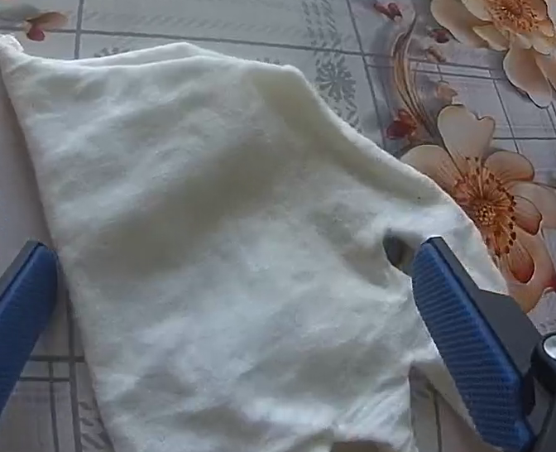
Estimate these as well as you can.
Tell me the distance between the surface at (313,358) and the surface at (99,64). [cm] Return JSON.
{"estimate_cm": 9.7}
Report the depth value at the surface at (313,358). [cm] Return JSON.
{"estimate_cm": 12.8}
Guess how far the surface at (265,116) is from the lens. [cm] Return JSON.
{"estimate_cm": 13.7}
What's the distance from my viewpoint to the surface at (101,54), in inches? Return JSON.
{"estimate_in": 5.5}
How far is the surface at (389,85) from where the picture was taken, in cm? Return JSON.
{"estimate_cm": 17.6}
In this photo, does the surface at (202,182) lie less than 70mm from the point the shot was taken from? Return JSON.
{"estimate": false}
